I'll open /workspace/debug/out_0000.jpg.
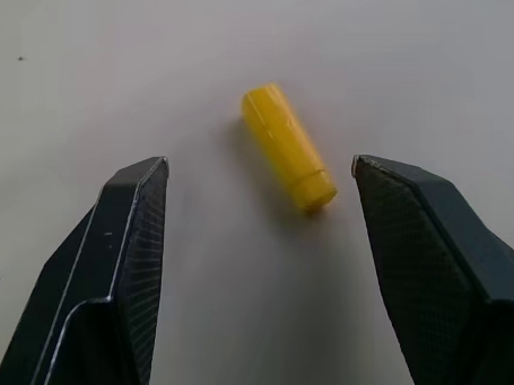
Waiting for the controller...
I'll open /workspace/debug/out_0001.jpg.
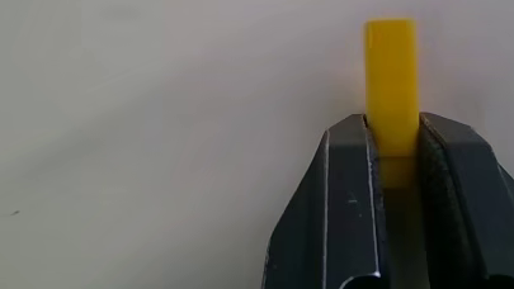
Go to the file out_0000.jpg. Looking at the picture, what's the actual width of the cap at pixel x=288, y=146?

1.2 centimeters.

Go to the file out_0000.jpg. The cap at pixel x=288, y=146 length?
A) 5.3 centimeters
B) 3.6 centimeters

B) 3.6 centimeters

